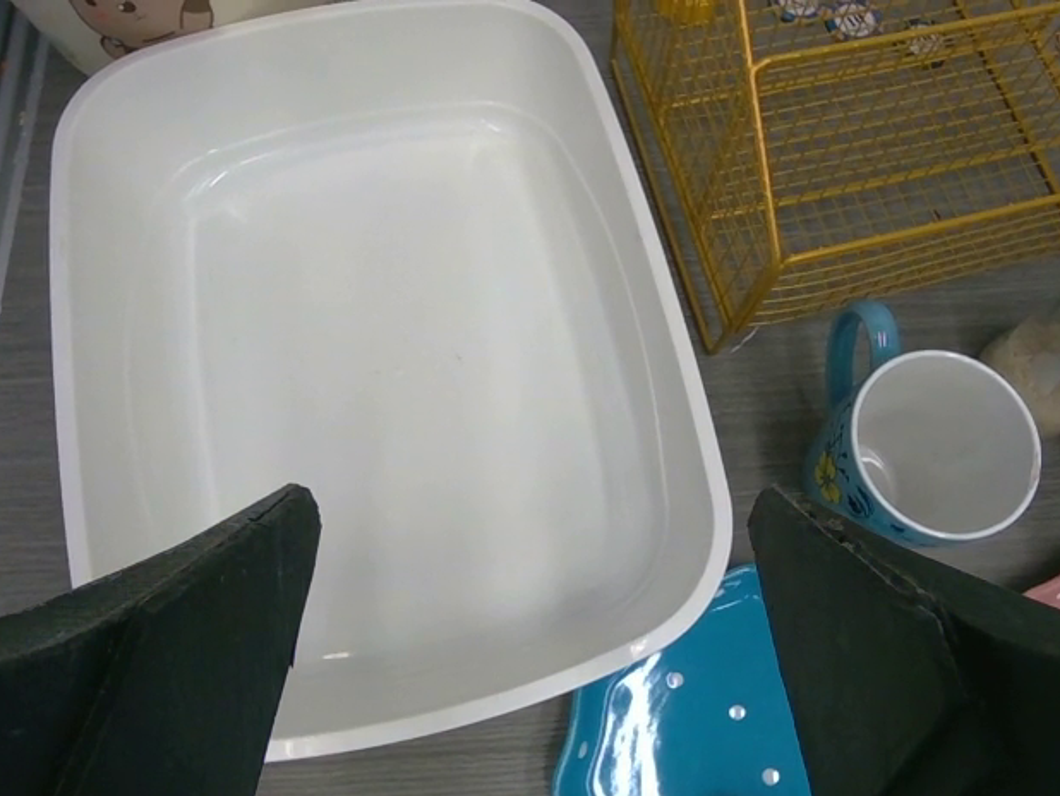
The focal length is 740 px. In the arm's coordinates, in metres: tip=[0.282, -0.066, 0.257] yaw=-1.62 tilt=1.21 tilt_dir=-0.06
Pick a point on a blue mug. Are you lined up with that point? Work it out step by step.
Blue mug: pixel (921, 464)
Going straight down, the gripper lands at: (532, 605)
Offset right in the picture ≈ 0.196 m
Offset up in the picture ≈ 0.068 m
Picture right, in the arm's axes = (cos(yaw), sin(yaw)) = (cos(-1.62), sin(-1.62)) = (-0.049, -0.999)
Picture up, in the arm's axes = (-sin(yaw), cos(yaw)) = (0.999, -0.049)
Move = offset right × picture right + offset up × picture up = 0.196 × (-0.049, -0.999) + 0.068 × (0.999, -0.049) = (0.058, -0.199) m
Target = tip + move = (0.282, -0.066) + (0.058, -0.199) = (0.340, -0.265) m
Distance to move = √(0.058² + (-0.199)²) = 0.207 m
Lined up (within 0.02 m)? 0.207 ≥ 0.02, so no
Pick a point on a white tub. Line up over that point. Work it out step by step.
White tub: pixel (366, 316)
Going straight down, the gripper lands at: (532, 605)
Offset right in the picture ≈ -0.097 m
Offset up in the picture ≈ 0.159 m
Picture right, in the arm's axes = (cos(yaw), sin(yaw)) = (cos(-1.62), sin(-1.62)) = (-0.049, -0.999)
Picture up, in the arm's axes = (-sin(yaw), cos(yaw)) = (0.999, -0.049)
Move = offset right × picture right + offset up × picture up = -0.097 × (-0.049, -0.999) + 0.159 × (0.999, -0.049) = (0.164, 0.089) m
Target = tip + move = (0.282, -0.066) + (0.164, 0.089) = (0.446, 0.023) m
Distance to move = √(0.164² + 0.089²) = 0.187 m
Lined up before the move (within 0.02 m)? 0.187 ≥ 0.02, so no
